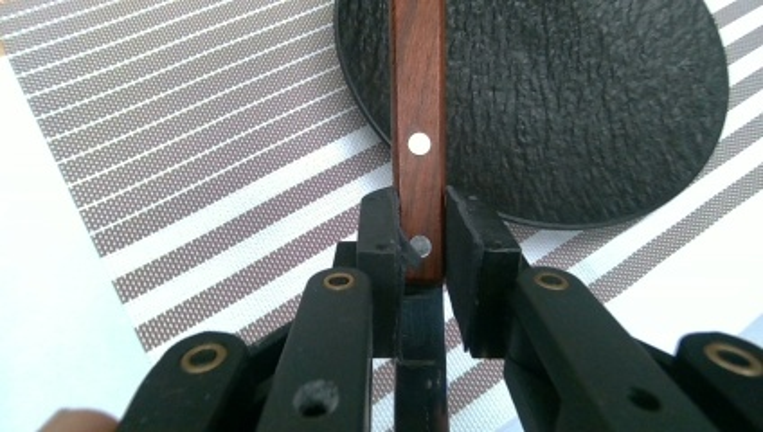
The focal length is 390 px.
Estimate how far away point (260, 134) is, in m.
0.192
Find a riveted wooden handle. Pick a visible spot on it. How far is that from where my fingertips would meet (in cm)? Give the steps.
Where the fingertips would meet: pixel (416, 223), depth ~ 11.2 cm
Riveted wooden handle: pixel (411, 175), depth ~ 9.5 cm
Forward = object depth - fingertip depth = 9.5 - 11.2 = -1.7 cm
Right of the fingertips ~ -0.3 cm
Down from the fingertips ~ -1.2 cm
Total distance = sqrt(forward**2 + right**2 + down**2) = sqrt((-1.7)**2 + (-0.3)**2 + (-1.2)**2) = 2.1 cm
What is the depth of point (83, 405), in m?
0.153
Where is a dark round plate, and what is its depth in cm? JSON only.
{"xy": [589, 80], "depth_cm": 20.9}
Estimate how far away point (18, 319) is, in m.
0.158
